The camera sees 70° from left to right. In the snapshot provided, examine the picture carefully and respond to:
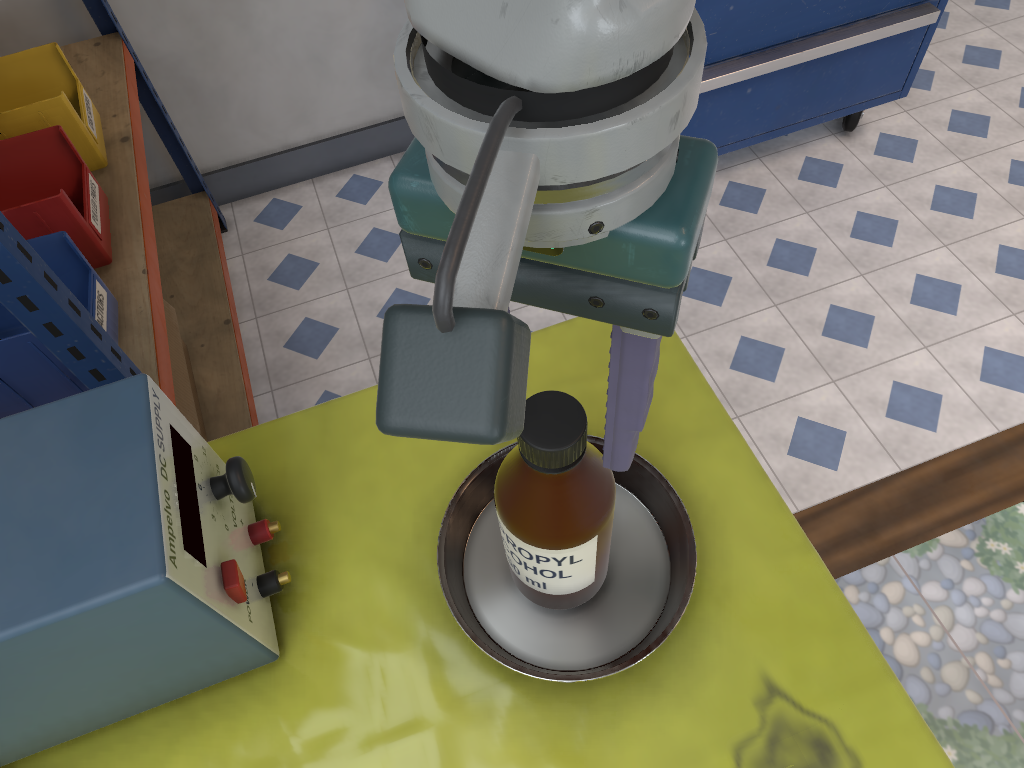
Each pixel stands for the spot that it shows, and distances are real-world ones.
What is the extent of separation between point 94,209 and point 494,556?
2.732ft

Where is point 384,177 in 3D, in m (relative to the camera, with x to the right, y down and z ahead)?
(-0.309, -0.501, 1.760)

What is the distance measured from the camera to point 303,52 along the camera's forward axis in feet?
5.059

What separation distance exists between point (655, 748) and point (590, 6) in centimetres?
38.5

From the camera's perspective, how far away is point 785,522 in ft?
1.519

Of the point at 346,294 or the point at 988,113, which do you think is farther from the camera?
the point at 988,113

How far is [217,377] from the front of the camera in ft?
4.385

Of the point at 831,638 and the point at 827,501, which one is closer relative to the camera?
the point at 831,638

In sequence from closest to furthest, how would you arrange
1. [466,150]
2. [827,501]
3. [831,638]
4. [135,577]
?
[466,150] → [135,577] → [831,638] → [827,501]

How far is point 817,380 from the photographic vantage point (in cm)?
135.7

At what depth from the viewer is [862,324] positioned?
1420mm

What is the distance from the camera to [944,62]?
6.071 feet

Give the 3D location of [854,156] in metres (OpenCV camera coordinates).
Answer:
(0.795, -0.528, 1.683)

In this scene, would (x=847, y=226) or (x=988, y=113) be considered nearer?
(x=847, y=226)

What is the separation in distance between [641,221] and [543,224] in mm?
25

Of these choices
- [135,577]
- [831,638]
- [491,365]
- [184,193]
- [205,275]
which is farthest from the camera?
[184,193]

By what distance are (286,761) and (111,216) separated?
2.948 ft

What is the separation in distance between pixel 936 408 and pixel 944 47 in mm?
1143

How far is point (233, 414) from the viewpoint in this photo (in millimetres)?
1289

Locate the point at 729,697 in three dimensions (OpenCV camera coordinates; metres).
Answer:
(0.123, 0.177, 0.409)

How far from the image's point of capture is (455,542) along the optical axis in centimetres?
44.4

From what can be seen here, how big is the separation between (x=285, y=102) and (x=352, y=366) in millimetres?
640

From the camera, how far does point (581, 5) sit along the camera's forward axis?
128 mm
